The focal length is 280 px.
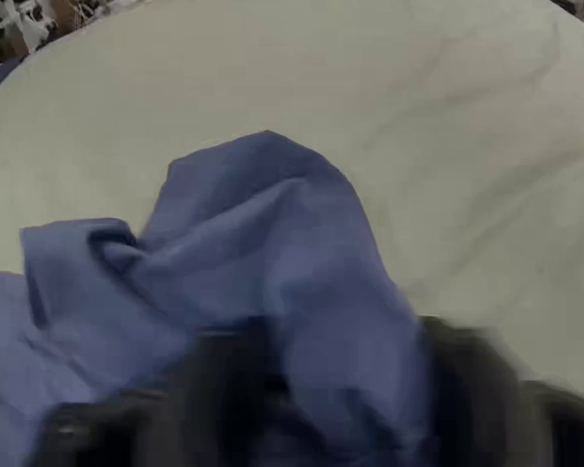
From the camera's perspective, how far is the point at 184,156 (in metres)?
0.151

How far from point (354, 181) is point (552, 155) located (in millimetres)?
141

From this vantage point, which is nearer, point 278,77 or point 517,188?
point 517,188

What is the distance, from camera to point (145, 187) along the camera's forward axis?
0.160 meters

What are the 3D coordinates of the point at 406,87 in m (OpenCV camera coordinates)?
(0.078, -0.102, 0.170)

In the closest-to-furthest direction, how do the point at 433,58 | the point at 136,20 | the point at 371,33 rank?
the point at 433,58
the point at 371,33
the point at 136,20

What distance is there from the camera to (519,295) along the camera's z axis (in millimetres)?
98

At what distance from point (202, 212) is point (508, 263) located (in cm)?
13.7

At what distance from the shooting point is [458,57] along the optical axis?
0.605ft

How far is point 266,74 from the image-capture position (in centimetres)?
19.8

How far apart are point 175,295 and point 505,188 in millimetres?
166

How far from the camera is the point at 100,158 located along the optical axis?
0.184 meters

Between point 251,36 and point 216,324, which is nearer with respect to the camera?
point 216,324

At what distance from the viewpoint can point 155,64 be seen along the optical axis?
247 millimetres

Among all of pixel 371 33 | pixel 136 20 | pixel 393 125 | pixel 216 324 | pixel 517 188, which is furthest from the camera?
pixel 136 20

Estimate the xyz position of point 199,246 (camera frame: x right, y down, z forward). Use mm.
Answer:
(-34, 5, 100)

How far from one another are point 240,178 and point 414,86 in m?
0.145

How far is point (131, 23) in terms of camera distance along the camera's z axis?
1.295 ft

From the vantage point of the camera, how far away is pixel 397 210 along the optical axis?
0.421ft

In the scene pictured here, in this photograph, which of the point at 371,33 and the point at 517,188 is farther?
the point at 371,33

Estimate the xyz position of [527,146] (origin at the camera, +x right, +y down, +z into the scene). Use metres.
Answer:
(0.151, -0.053, 0.132)

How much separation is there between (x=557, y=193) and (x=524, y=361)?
103 millimetres

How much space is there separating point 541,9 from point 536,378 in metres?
0.657
